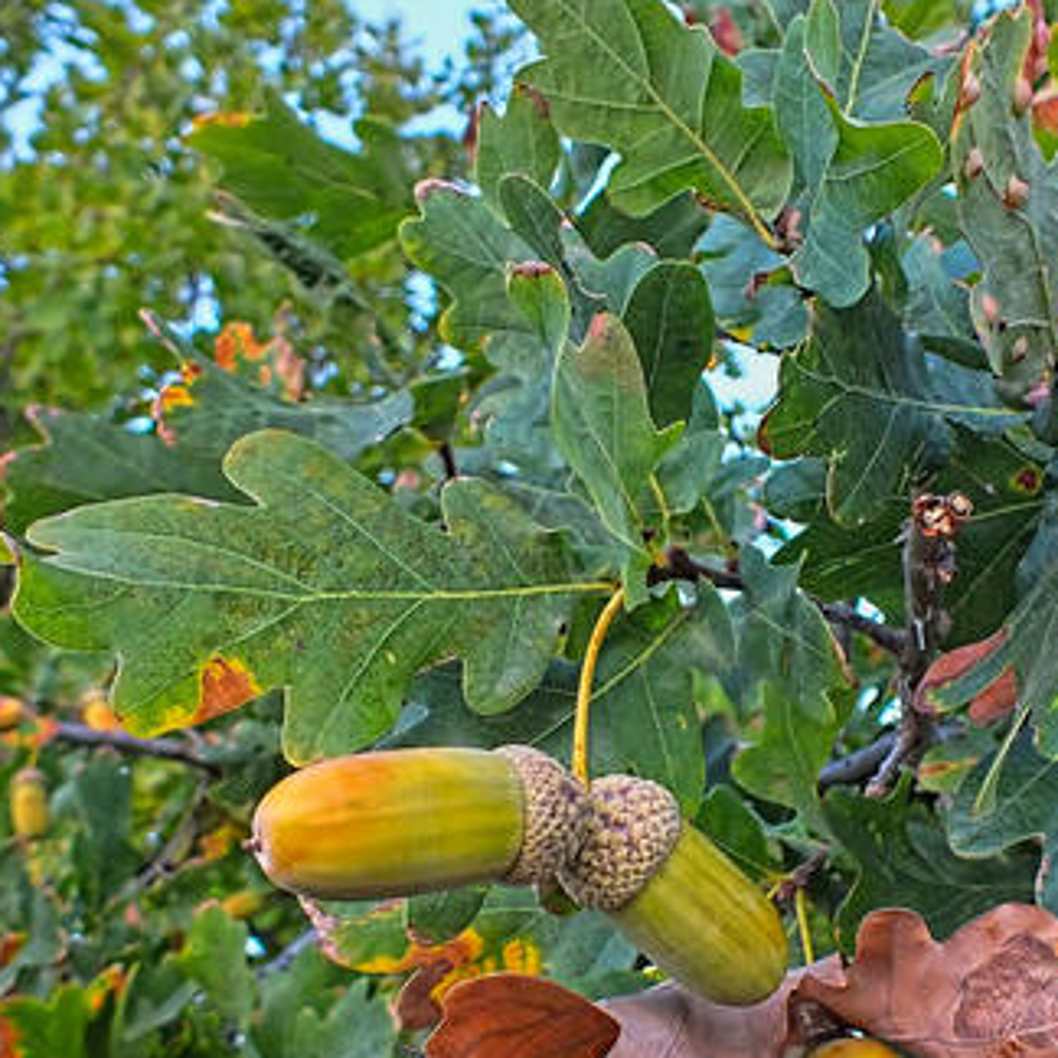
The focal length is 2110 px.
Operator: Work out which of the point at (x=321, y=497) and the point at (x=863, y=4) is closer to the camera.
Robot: the point at (x=321, y=497)
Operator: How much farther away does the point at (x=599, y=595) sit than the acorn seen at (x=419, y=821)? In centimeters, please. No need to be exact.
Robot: 4 centimetres
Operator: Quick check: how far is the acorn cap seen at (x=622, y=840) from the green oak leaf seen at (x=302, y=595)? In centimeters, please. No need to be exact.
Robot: 4 centimetres
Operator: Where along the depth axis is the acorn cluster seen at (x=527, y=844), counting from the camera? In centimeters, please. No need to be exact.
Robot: 22 centimetres
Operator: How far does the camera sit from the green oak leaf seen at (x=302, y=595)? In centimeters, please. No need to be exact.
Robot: 23 centimetres
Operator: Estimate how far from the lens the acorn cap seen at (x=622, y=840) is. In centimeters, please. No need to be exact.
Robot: 22 centimetres
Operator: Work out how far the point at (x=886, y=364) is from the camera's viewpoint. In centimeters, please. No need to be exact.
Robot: 25 centimetres
